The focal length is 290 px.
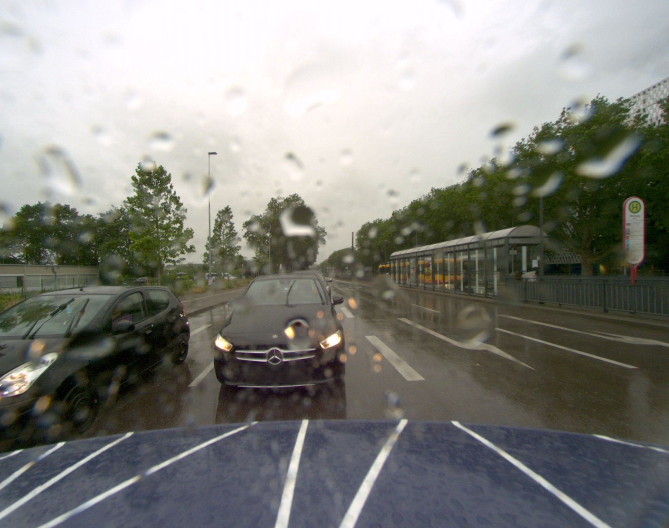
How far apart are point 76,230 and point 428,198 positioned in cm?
7440

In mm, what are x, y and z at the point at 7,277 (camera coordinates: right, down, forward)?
(-42958, 1700, 33990)

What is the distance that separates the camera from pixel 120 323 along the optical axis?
12.5 ft

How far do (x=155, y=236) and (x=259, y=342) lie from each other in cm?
1752

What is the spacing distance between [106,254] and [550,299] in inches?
2438

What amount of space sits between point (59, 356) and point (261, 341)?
6.81ft

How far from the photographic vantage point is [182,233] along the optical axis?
19410 mm

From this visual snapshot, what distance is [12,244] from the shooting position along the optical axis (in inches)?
1957

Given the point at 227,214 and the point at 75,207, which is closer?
the point at 227,214

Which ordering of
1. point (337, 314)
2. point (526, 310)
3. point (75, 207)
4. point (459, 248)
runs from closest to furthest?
point (337, 314)
point (526, 310)
point (459, 248)
point (75, 207)

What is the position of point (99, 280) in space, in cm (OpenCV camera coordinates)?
(-4467, 315, 5103)

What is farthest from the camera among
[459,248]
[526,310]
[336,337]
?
[459,248]

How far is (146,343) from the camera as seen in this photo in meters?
3.83

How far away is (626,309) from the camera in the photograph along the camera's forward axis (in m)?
8.40

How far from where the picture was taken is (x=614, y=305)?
28.6ft

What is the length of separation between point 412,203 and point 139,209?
60.6m

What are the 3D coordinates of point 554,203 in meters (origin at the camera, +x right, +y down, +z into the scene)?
(24.10, -6.69, 35.38)

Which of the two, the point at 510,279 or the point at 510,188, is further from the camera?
the point at 510,188

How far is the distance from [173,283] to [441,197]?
54.1 m

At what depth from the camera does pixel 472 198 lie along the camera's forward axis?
3918 centimetres

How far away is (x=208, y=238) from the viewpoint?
29053 millimetres

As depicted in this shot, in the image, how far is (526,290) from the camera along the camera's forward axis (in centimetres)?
1180

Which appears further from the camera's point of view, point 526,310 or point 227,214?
point 227,214
